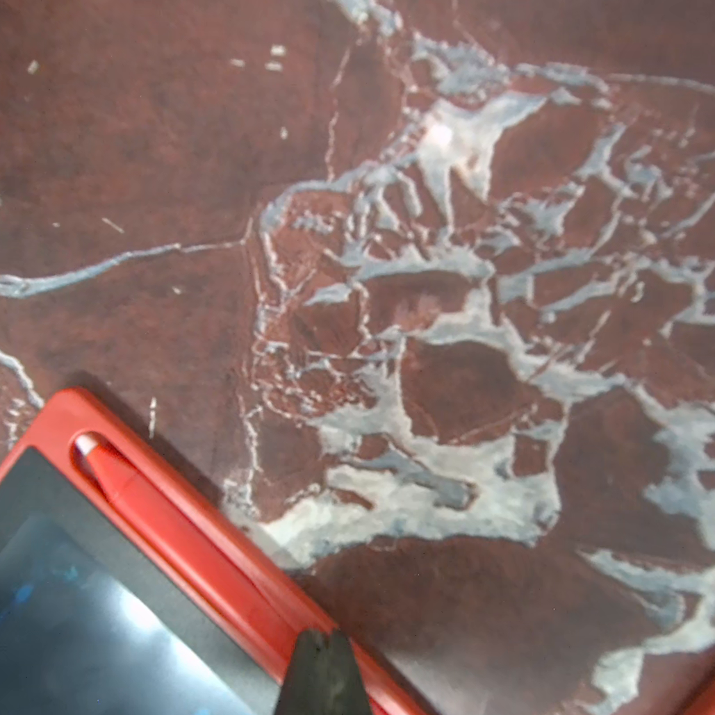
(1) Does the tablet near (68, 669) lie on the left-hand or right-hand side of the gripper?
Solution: Left.
